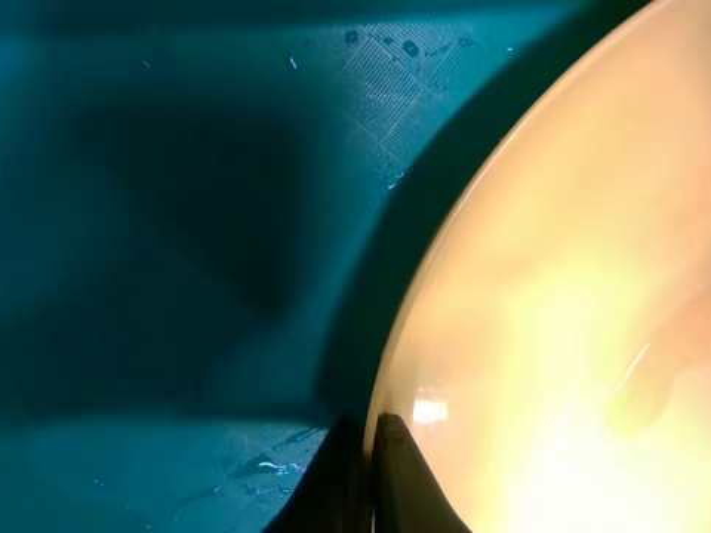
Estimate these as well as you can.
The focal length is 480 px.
Prompt: Measured from the camera, is the point at [182, 406] farther than the point at [332, 461]?
Response: Yes

Prompt: Depth estimate for the point at [643, 123], please. [inches]
Response: 3.5 inches

Prompt: How far is the point at [182, 406] located from the point at [391, 507] in inches?
Response: 2.0 inches

Prompt: From the camera's viewpoint, is the point at [391, 507] closer in than the point at [411, 27]?
Response: Yes

Prompt: What distance separates the point at [101, 422] from the camera in inches?
Response: 3.6 inches

Prompt: how far away is the point at [145, 427] from the camera in this shot
[inches]
Response: 3.7 inches

